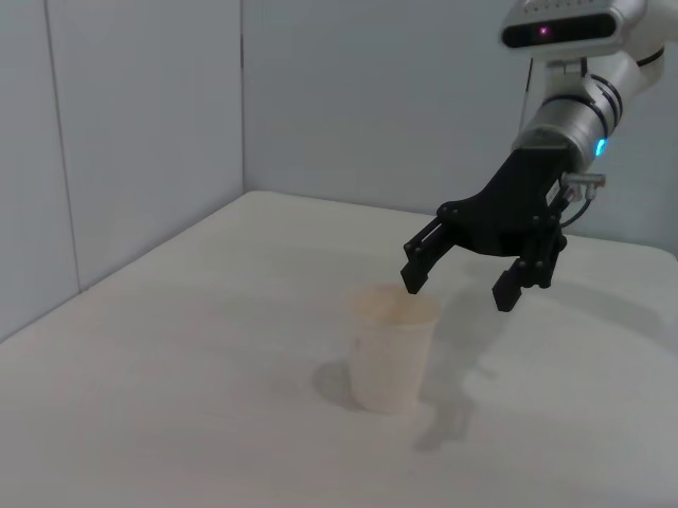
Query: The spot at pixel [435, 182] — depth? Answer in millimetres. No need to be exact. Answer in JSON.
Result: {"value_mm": 893}
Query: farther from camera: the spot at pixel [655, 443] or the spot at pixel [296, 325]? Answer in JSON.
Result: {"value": "spot at pixel [296, 325]"}
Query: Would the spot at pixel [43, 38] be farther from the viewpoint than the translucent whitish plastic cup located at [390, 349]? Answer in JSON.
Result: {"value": true}
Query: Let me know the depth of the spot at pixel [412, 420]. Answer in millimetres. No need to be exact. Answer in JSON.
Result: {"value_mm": 489}
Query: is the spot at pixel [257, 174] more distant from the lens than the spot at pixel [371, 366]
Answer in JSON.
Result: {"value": true}
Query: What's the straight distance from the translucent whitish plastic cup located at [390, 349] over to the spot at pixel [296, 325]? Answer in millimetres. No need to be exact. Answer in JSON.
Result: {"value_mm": 167}
